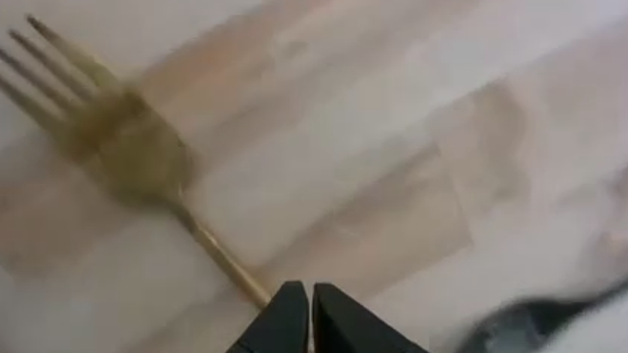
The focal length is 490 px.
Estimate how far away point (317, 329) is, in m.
0.09
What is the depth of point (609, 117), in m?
0.14
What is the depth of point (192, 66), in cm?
12.5
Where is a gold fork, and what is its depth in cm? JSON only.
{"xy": [103, 124], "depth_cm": 12.7}
